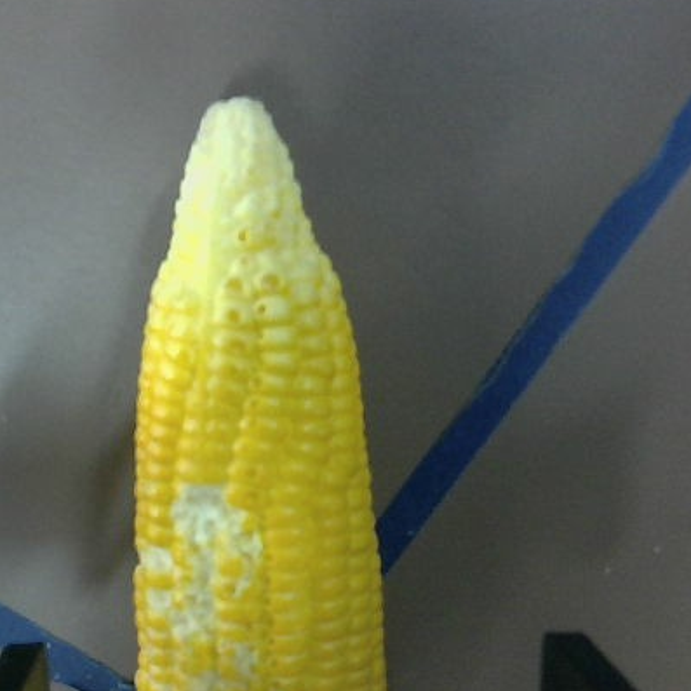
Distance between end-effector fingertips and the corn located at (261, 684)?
1.7 cm.
